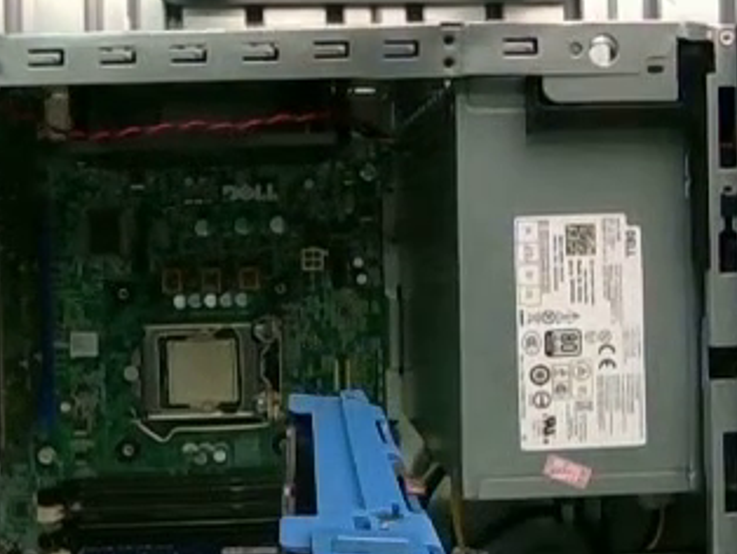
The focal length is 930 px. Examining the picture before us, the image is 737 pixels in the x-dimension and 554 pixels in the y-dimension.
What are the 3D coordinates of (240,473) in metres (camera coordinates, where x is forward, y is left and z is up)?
(0.443, 0.062, -0.093)

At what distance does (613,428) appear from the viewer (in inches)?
12.44

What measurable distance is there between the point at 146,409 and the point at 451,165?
8.06 inches

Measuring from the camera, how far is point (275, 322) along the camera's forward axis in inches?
17.28

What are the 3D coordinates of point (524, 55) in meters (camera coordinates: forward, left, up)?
(0.294, -0.049, 0.070)

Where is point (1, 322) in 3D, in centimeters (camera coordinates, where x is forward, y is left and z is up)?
(36.1, 14.7, -1.8)

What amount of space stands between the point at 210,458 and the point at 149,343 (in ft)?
0.205

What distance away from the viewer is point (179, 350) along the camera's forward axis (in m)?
0.435

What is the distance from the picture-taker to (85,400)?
0.435 metres

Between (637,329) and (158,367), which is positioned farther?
(158,367)

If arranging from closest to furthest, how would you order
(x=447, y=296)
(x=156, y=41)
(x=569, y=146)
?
(x=156, y=41) < (x=569, y=146) < (x=447, y=296)

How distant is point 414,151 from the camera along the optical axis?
1.311ft

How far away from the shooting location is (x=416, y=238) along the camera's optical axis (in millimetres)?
408

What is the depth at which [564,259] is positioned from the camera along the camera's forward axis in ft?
1.024

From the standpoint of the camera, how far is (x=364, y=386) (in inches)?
17.70

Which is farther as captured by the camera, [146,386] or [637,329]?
[146,386]

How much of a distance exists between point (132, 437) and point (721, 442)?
0.856 ft

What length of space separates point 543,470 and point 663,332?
61 millimetres

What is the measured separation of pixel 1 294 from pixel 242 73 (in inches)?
5.94

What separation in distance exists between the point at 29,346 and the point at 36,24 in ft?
0.526

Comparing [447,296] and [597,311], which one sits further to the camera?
[447,296]

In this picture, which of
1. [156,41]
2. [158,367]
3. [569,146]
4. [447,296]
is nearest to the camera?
[156,41]

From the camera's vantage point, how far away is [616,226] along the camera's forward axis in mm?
313
